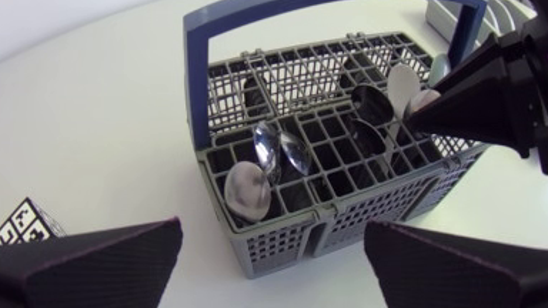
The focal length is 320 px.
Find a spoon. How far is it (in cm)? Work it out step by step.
Pixel: (247, 186)
Edges: (247, 161), (247, 220)
Apparent size = 220 - 161 = 59 px
True size ~ 3.3 cm
Distance = focal length * true size / apparent size = 320 * 3.3 / 59 = 17.9 cm
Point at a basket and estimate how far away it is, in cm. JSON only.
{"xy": [418, 170], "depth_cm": 19.8}
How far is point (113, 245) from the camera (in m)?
0.067
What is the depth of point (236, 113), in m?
0.228
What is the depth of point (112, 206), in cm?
30.4
